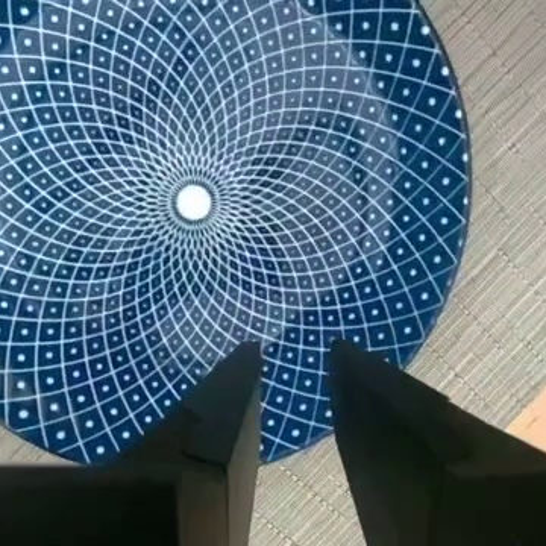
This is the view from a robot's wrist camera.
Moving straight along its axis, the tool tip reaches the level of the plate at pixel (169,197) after 9.1 cm.
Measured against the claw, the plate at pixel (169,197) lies left.
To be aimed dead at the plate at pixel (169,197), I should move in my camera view up.
